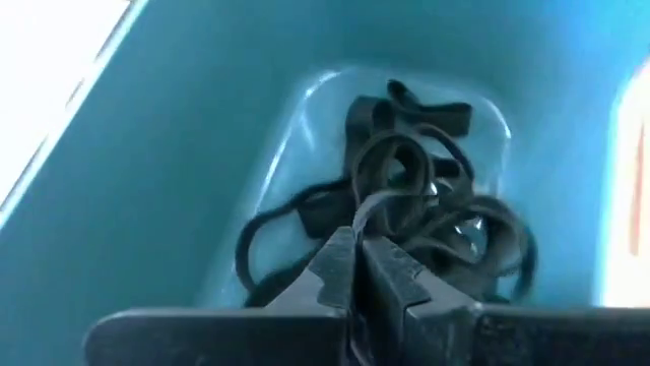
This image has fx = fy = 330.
Work out how far the spot at pixel (53,75) is from the camera's viewpoint. Use inches. Reply in plain English. Looks like 10.6 inches.
What is the distance between the spot at pixel (53,75) and the spot at pixel (599,212), measured point to point in inches? Reply in plain English. Just about 14.7 inches.
What is the depth separation between the spot at pixel (599,212) and the spot at pixel (573,28), the farther of the two in inches? Reply in plain English. That's about 1.2 inches.
I wonder if the spot at pixel (206,261) is further away from the camera than the spot at pixel (601,149). Answer yes or no. Yes
Depth reading at the spot at pixel (474,272) in inches? Reply in plain English. About 5.8 inches from the camera.
What's the 3D distance the spot at pixel (474,272) to the spot at pixel (18,240) in inches? Reply in plain English. 6.7 inches or so.
Find the real distance, not the image one, between the spot at pixel (573,28) and the spot at pixel (206,261). Use inches. Reply in plain English. Just about 8.6 inches.
depth of the spot at pixel (18,240)
Use inches. Reply in plain English. It's roughly 4.0 inches from the lens.
